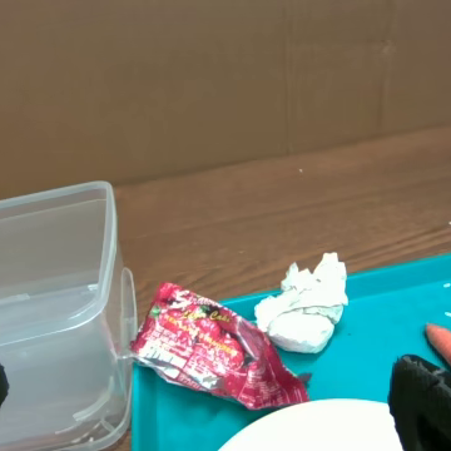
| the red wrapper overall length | 13 cm |
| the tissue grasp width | 5 cm |
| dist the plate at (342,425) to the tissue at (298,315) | 8 cm |
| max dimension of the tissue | 8 cm |
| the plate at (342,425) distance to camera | 23 cm |
